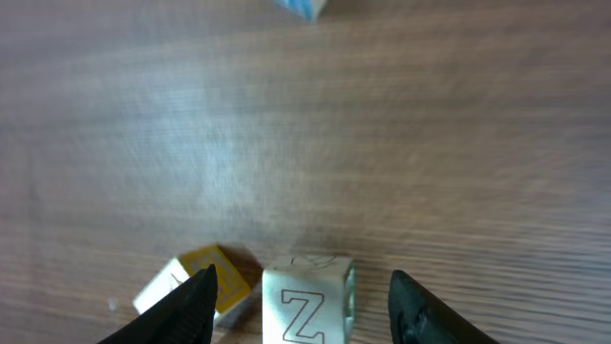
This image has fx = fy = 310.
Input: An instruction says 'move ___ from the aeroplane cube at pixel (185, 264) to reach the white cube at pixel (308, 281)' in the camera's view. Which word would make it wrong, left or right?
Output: left
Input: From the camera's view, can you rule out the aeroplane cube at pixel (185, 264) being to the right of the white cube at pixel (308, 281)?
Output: yes
